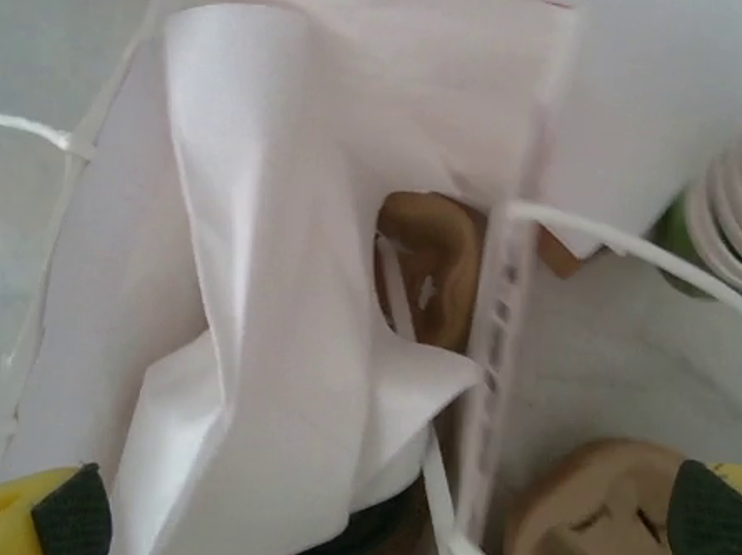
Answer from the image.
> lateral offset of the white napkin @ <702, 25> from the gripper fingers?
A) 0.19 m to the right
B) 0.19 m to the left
A) 0.19 m to the right
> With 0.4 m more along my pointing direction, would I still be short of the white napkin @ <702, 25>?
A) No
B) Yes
A) No
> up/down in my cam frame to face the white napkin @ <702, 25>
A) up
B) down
A) up
